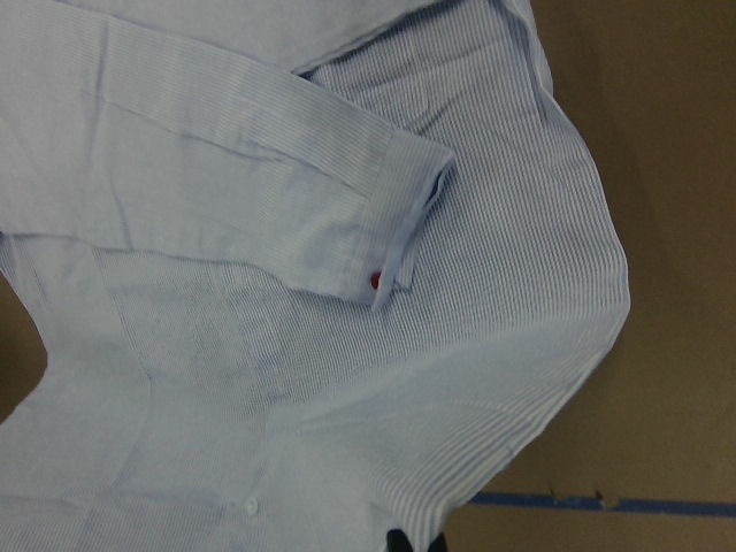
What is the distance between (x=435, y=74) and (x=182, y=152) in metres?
0.165

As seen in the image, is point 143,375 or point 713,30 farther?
point 143,375

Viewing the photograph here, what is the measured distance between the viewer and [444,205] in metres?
0.306

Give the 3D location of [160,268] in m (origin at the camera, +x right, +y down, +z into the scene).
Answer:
(-0.148, -0.004, 0.376)

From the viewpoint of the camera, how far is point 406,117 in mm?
305

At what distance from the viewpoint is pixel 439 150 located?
0.300 m

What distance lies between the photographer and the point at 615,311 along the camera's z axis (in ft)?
0.931

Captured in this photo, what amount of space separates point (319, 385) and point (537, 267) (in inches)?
6.19

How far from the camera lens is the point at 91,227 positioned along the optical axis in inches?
15.26

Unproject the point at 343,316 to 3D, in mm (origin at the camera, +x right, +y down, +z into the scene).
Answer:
(-16, 27, 335)

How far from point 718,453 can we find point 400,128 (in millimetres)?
265

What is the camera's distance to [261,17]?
313 millimetres

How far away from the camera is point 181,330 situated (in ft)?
1.268

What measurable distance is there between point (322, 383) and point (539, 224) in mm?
168

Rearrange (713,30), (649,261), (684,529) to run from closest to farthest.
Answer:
(713,30), (649,261), (684,529)

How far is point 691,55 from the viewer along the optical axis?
26.3 cm

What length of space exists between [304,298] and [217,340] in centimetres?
8.1

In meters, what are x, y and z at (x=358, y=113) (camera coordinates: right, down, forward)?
(-0.006, -0.092, 0.305)

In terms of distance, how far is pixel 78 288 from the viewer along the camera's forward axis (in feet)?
1.381

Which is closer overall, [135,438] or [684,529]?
[684,529]

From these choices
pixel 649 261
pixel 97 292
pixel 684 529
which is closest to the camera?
pixel 649 261

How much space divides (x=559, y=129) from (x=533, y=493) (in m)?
0.243

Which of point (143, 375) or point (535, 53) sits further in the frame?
point (143, 375)
